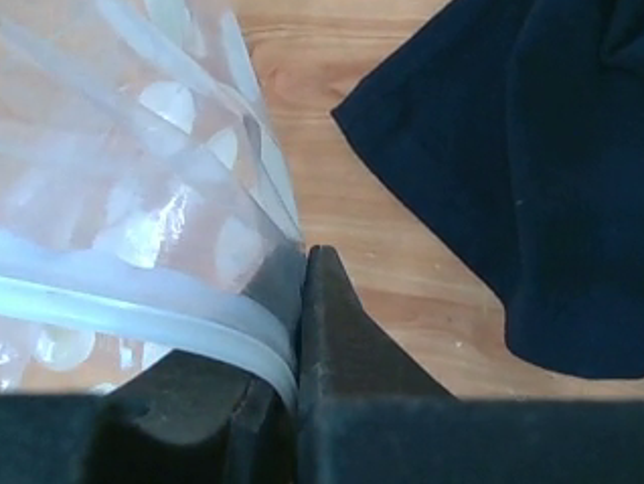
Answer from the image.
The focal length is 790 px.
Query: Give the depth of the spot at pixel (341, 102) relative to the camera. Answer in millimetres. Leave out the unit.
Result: 331
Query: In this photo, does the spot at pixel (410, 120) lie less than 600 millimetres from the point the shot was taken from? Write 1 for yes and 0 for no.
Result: 1
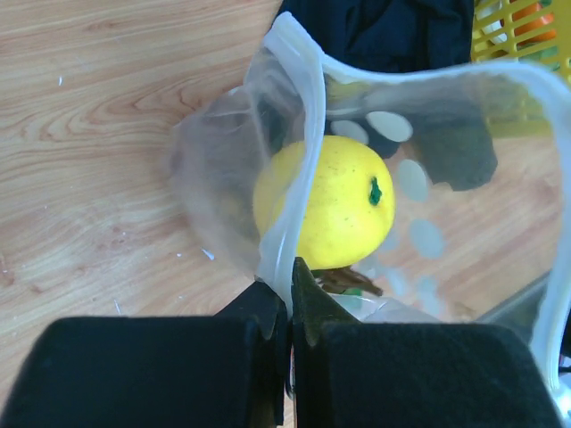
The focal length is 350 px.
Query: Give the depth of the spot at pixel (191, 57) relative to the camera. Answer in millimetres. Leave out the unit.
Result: 316
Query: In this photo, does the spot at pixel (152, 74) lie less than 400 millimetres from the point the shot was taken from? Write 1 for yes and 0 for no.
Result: 1
